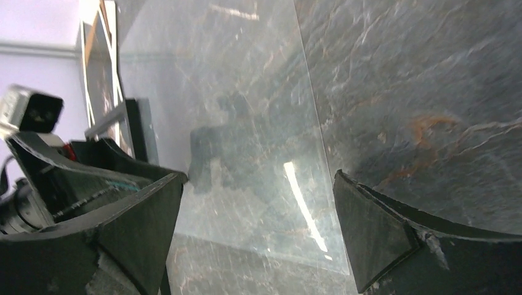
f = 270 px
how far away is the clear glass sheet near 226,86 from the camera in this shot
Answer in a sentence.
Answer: The clear glass sheet near 226,86 sits 231 mm from the camera.
